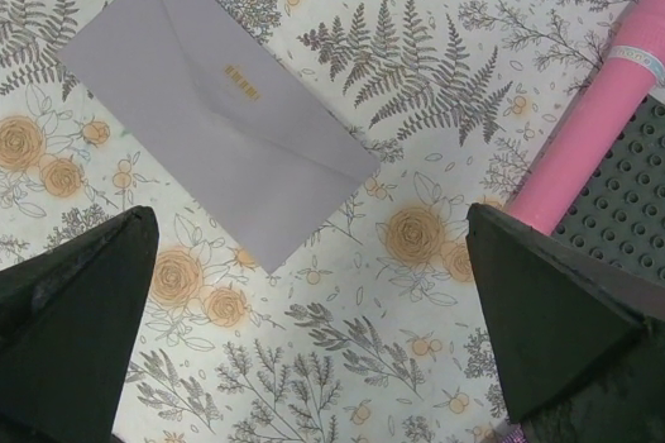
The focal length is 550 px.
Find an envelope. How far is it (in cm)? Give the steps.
Location: (209, 103)
Edges: (113, 3), (325, 220)
Span in pixels = sqrt((325 - 113)^2 + (220 - 3)^2) = 303 px
True span: about 21.8 cm
Distance from the camera = focal length * true span / span in pixels = 550 * 21.8 / 303 = 39.6 cm
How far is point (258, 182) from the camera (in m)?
0.388
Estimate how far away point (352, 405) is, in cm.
37.8
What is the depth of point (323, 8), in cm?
40.0
